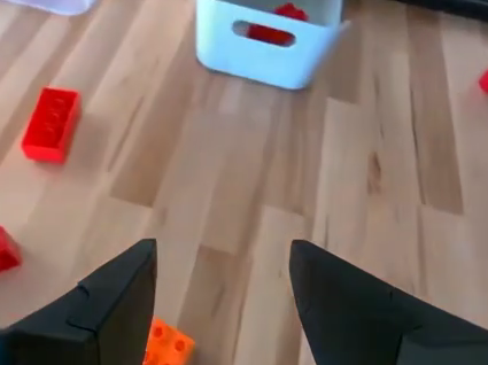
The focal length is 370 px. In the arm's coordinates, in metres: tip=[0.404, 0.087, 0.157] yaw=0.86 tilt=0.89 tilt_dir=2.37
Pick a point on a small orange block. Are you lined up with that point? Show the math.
Small orange block: at (164, 357)
Spot straight below the gripper: (195, 344)
Offset right in the picture ≈ -0.018 m
Offset up in the picture ≈ -0.008 m
Picture right, in the arm's axes = (cos(yaw), sin(yaw)) = (cos(0.86), sin(0.86)) = (0.652, 0.758)
Picture up, in the arm's axes = (-sin(yaw), cos(yaw)) = (-0.758, 0.652)
Move = offset right × picture right + offset up × picture up = -0.018 × (0.652, 0.758) + (-0.008) × (-0.758, 0.652) = (-0.006, -0.019) m
Goal = tip + move = (0.404, 0.087) + (-0.006, -0.019) = (0.398, 0.068) m
Distance to move = √((-0.006)² + (-0.019)²) = 0.01992 m
Lined up (within 0.02 m)? 0.01992 < 0.02, so yes
